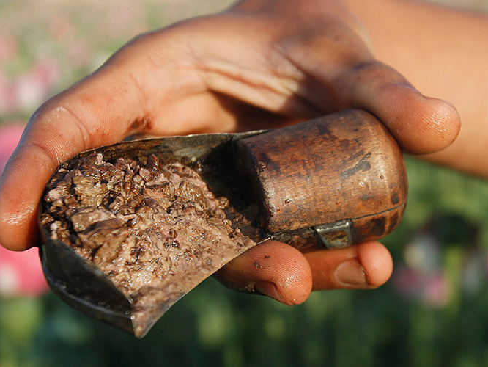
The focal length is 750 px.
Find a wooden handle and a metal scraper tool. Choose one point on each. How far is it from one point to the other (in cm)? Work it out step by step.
Wooden handle: pixel (327, 180), depth ≈ 20.6 cm
Metal scraper tool: pixel (266, 177), depth ≈ 20.5 cm
Gap in the image plane ≈ 1.7 cm
Depth gap = 20.6 − 20.5 = 0.1 cm
Total distance = √(gap in the image plane² + depth gap²) = √(1.7² + 0.1²) = 1.7 cm
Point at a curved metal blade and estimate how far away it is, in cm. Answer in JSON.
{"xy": [95, 281], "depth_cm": 17.8}
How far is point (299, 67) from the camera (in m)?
0.244
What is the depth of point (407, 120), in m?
0.206
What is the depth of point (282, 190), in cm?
20.5
